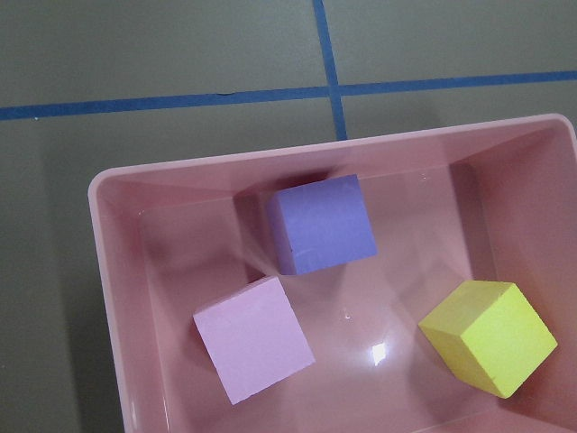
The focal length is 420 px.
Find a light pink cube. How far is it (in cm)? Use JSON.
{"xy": [253, 337], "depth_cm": 27.7}
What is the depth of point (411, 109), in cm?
38.8
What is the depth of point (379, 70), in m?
0.39
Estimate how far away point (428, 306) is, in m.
0.37
